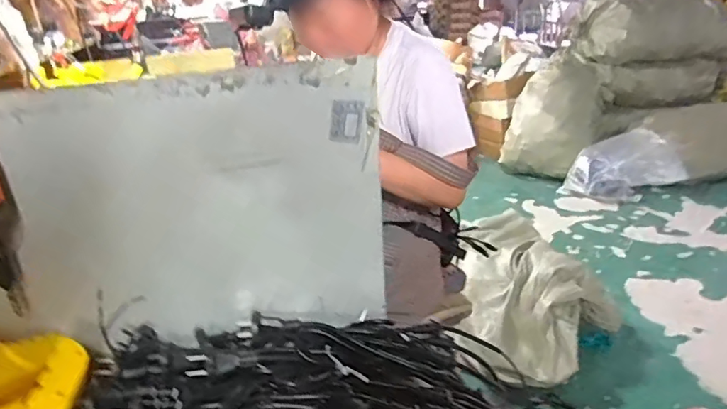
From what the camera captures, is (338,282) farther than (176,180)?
Yes

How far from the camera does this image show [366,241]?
52.0 cm

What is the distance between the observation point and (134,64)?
58.32 inches

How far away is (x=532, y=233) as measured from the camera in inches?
73.74

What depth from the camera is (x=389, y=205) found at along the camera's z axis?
102.4 centimetres

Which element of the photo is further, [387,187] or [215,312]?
[387,187]

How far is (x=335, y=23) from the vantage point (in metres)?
0.884

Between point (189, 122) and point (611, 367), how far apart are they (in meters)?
1.681

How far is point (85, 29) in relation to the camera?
2.013 m

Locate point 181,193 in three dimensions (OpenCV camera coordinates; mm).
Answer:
(-163, -10, 456)

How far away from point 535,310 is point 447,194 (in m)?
0.771

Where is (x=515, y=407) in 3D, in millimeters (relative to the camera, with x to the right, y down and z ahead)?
(447, 597, 1491)

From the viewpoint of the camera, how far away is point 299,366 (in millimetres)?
460

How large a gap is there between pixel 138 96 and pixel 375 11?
0.571m

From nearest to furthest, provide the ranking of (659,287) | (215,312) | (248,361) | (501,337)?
(248,361) → (215,312) → (501,337) → (659,287)

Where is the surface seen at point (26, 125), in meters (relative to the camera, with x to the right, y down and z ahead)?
(-0.260, -0.061, 0.393)

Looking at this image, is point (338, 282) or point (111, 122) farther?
point (338, 282)

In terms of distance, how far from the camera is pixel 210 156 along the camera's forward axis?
1.472ft

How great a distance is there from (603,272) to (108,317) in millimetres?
2225

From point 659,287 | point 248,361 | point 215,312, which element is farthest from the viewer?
point 659,287

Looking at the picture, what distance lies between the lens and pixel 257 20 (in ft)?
2.680

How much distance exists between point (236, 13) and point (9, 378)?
0.627 m

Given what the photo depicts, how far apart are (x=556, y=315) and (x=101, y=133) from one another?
142.6 centimetres
